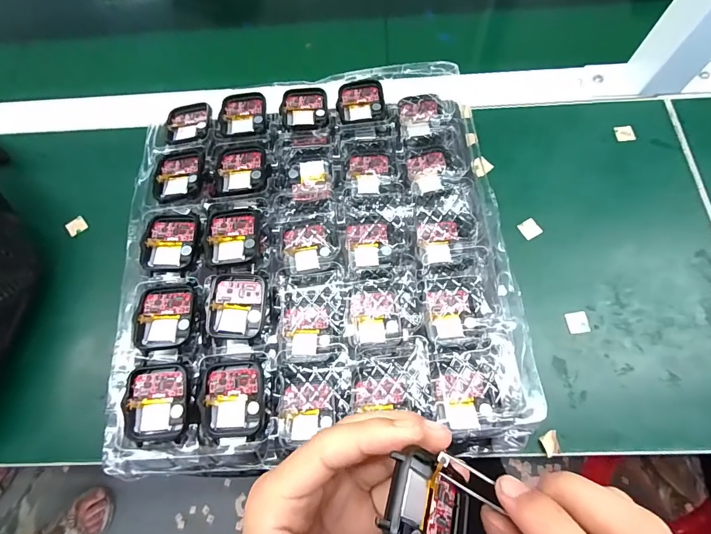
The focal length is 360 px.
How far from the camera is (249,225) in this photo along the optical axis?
0.260 meters

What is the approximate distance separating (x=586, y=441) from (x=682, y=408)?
0.074 metres

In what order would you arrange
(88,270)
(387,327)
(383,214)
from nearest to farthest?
(387,327)
(383,214)
(88,270)

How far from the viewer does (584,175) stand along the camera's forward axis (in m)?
0.316

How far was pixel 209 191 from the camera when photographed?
10.75 inches

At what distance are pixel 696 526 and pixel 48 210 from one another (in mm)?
962

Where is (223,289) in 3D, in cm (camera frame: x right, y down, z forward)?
(-8.9, 1.5, 24.4)

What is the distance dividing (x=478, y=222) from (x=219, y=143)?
0.692ft

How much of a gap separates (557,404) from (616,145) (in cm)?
23.4

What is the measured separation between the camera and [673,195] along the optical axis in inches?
11.94

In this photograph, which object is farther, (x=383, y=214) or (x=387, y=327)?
(x=383, y=214)

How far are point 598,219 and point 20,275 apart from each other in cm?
47.0

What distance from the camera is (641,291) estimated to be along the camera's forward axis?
10.93 inches

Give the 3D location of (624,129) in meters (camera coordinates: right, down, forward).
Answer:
(0.244, -0.125, 0.326)

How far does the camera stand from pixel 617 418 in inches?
9.82

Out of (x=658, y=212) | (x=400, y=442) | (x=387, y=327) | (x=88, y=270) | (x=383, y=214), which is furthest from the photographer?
(x=88, y=270)

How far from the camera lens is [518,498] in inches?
5.65

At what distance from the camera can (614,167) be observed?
316mm

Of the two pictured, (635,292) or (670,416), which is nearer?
(670,416)

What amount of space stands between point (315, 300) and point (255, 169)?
11.5 cm

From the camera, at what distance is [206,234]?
0.846ft

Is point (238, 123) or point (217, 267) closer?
point (217, 267)

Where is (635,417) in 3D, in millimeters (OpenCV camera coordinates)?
(195, 104, 249)
